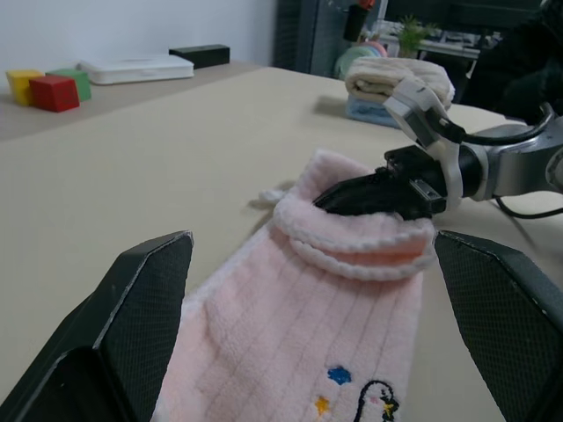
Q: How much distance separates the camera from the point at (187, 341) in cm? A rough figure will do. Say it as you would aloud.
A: Eighteen centimetres
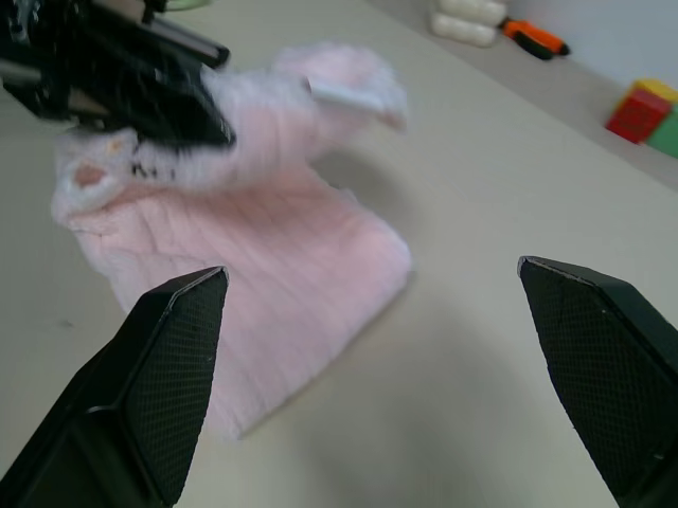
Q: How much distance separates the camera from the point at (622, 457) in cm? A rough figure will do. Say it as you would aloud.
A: Seven centimetres
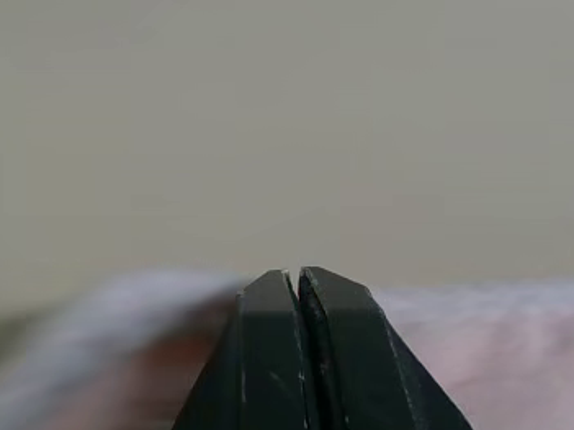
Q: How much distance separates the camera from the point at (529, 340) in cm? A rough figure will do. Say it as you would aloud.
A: Twelve centimetres
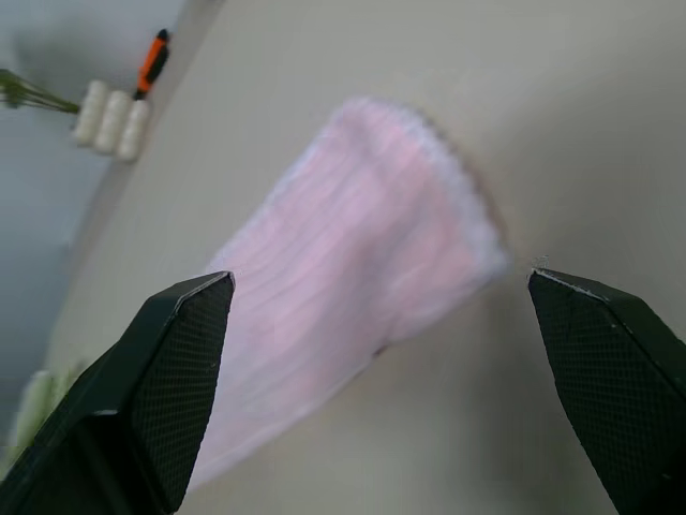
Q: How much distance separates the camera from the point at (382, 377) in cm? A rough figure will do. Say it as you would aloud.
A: Fourteen centimetres
